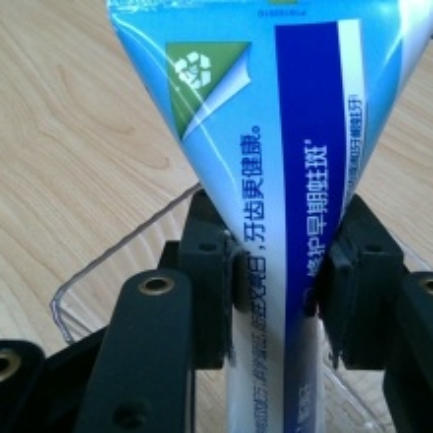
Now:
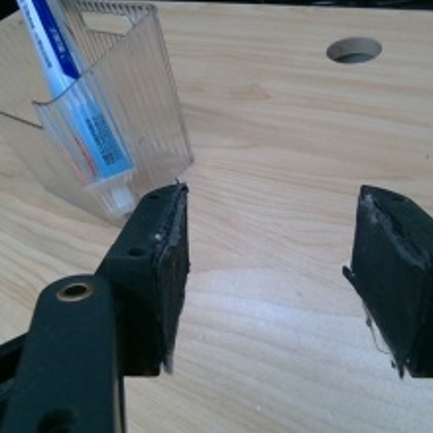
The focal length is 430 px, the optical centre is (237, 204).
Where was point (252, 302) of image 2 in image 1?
out of view
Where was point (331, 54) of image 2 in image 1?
out of view
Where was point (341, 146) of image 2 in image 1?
out of view
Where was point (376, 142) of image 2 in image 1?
out of view
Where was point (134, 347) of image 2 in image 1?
on the gripper
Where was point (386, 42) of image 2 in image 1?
out of view
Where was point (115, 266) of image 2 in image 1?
on the gripper
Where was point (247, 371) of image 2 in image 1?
out of view
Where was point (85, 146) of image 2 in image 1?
out of view
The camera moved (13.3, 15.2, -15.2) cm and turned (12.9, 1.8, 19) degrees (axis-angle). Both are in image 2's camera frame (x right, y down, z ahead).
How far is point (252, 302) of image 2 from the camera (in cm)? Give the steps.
Same point in image 1: out of view, so can't triangulate
Depth ~ 23.4 cm
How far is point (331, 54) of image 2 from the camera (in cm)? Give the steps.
Same point in image 1: out of view, so can't triangulate
Depth ~ 40.4 cm
